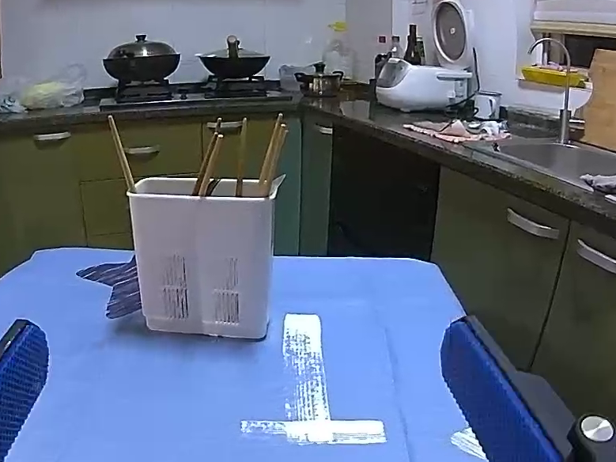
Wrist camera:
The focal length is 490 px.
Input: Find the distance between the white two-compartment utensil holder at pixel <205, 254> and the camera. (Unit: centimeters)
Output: Roughly 48.2cm.
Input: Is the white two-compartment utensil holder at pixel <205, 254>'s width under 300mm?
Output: Yes.
